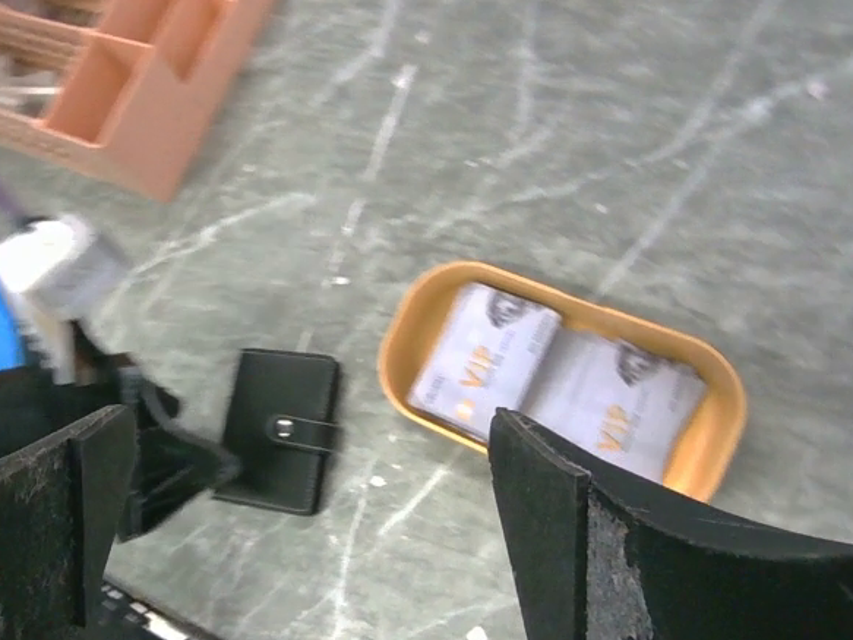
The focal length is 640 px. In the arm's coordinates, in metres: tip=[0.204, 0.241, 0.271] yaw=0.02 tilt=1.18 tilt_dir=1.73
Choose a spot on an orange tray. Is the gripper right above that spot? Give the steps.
Orange tray: at (708, 440)
Where the gripper would land: (466, 493)
Error right in the picture ≈ 0.134 m
Error up in the picture ≈ 0.024 m
Picture right, in the arm's axes = (cos(yaw), sin(yaw)) = (cos(0.02), sin(0.02)) = (1.000, 0.020)
Picture up, in the arm's axes = (-sin(yaw), cos(yaw)) = (-0.020, 1.000)
Move = error right × picture right + error up × picture up = 0.134 × (1.000, 0.020) + 0.024 × (-0.020, 1.000) = (0.134, 0.027) m
Goal = tip + move = (0.204, 0.241) + (0.134, 0.027) = (0.338, 0.268) m
Distance to move = √(0.134² + 0.027²) = 0.137 m
Lined up (within 0.02 m)? 0.137 ≥ 0.02, so no
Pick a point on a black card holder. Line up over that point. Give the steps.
Black card holder: at (283, 432)
Where the gripper would land: (466, 493)
Error right in the picture ≈ -0.112 m
Error up in the picture ≈ 0.039 m
Picture right, in the arm's axes = (cos(yaw), sin(yaw)) = (cos(0.02), sin(0.02)) = (1.000, 0.020)
Picture up, in the arm's axes = (-sin(yaw), cos(yaw)) = (-0.020, 1.000)
Move = error right × picture right + error up × picture up = -0.112 × (1.000, 0.020) + 0.039 × (-0.020, 1.000) = (-0.113, 0.037) m
Goal = tip + move = (0.204, 0.241) + (-0.113, 0.037) = (0.091, 0.278) m
Distance to move = √((-0.113)² + 0.037²) = 0.119 m
Already lined up (within 0.02 m)? 0.119 ≥ 0.02, so no
